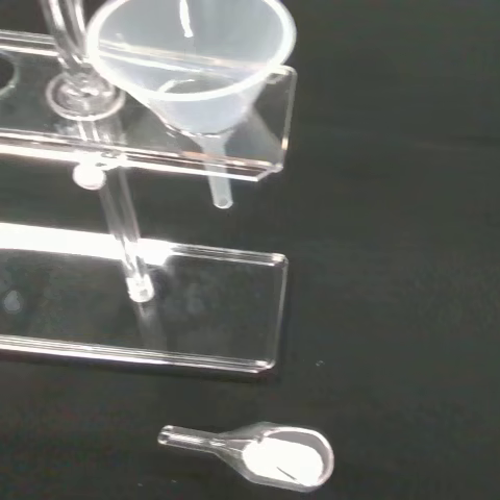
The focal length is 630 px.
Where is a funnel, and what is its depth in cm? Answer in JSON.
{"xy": [195, 59], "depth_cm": 31.2}
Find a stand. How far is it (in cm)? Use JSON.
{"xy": [185, 304], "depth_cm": 45.7}
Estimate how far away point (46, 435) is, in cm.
39.3
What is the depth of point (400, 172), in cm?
56.3
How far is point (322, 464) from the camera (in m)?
0.393
